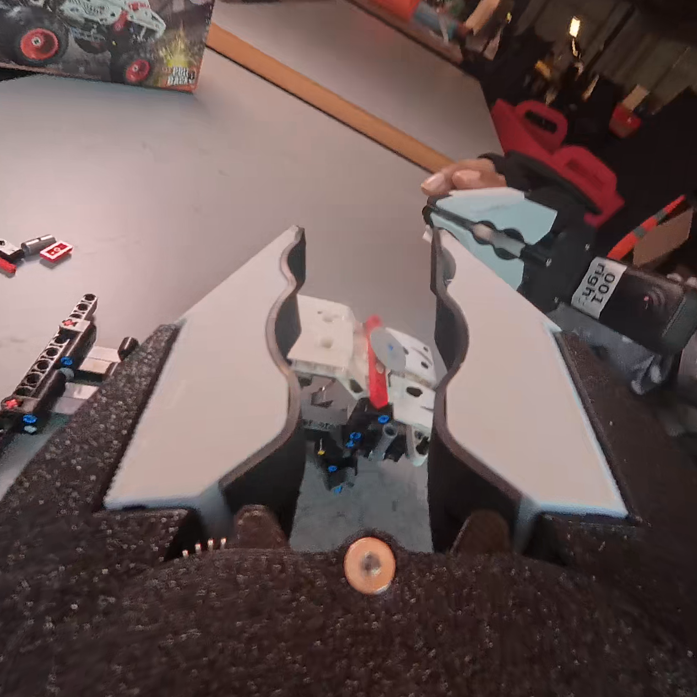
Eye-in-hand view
<question>More than 0.028m between the camera and point (490, 491)? Write 1 for yes and 0 for no.</question>
<answer>1</answer>
<question>More than 2.2m between the camera and point (443, 93)? Write 1 for yes and 0 for no.</question>
<answer>0</answer>
<question>More than 3.2m between the camera and point (563, 74)? Write 1 for yes and 0 for no.</question>
<answer>1</answer>
<question>More than 0.82m between the camera and point (522, 118)? Write 1 for yes and 0 for no.</question>
<answer>1</answer>
<question>More than 0.8m between the camera and point (145, 130)? Write 1 for yes and 0 for no.</question>
<answer>0</answer>
<question>More than 1m between the camera and point (367, 3)? Write 1 for yes and 0 for no.</question>
<answer>1</answer>
<question>Depth reading at point (692, 52) (m)? Leave out the unit.</question>
<answer>4.29</answer>
